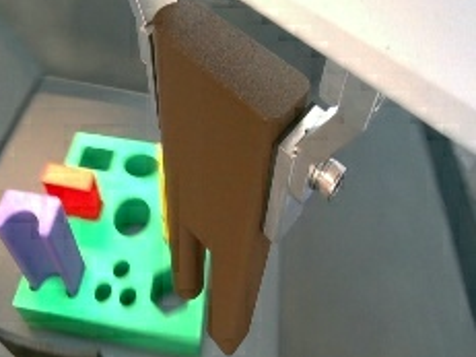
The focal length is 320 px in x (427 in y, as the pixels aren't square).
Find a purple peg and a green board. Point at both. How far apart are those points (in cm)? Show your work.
Purple peg: pixel (29, 215), depth ≈ 33.1 cm
Green board: pixel (126, 296), depth ≈ 40.7 cm
Offset across the image ≈ 11.1 cm
Depth offset = 40.7 - 33.1 = 7.6 cm
Total distance = sqrt(offset across the image^2 + depth offset^2) = sqrt(11.1^2 + 7.6^2) = 13.5 cm
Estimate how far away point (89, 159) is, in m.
0.519
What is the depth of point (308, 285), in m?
0.428
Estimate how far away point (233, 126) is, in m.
0.109
